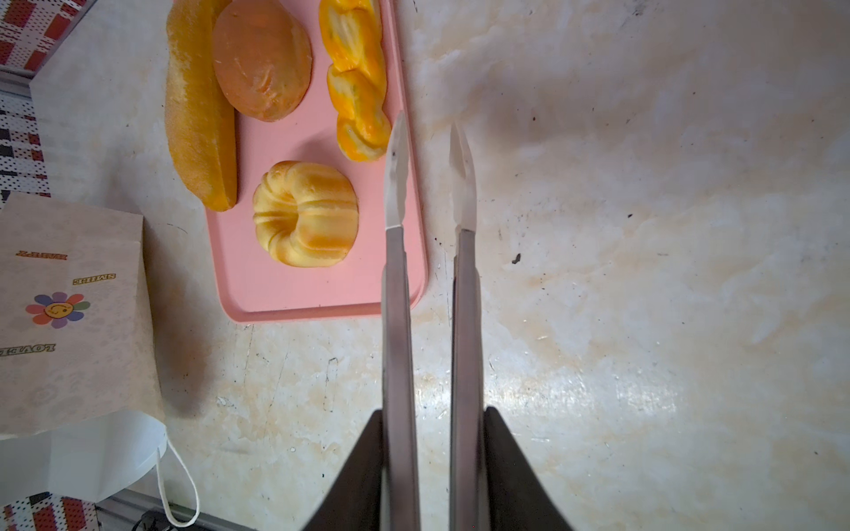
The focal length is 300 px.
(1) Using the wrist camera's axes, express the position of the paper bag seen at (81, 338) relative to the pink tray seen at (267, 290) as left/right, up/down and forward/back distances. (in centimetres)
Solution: Left by 16.9 cm, down by 4.2 cm, back by 3.0 cm.
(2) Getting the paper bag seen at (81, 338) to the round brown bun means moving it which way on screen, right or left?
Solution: Right.
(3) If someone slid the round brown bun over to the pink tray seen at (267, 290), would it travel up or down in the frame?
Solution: Down.
